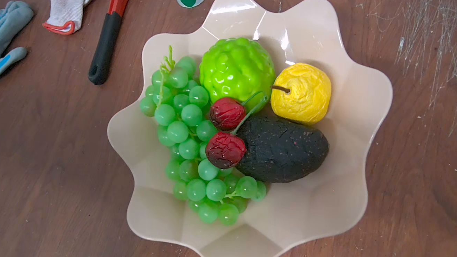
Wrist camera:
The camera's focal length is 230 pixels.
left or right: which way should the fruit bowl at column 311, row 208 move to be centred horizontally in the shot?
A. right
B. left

B.

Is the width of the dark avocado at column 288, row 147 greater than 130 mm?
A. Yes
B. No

B.

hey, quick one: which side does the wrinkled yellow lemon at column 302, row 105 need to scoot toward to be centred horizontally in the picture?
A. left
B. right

A.

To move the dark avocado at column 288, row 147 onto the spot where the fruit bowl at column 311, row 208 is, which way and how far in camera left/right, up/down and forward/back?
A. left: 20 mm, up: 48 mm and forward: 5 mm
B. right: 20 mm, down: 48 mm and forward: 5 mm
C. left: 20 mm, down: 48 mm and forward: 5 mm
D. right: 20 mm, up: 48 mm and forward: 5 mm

B.

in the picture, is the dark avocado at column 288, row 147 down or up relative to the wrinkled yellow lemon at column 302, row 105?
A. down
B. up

A.

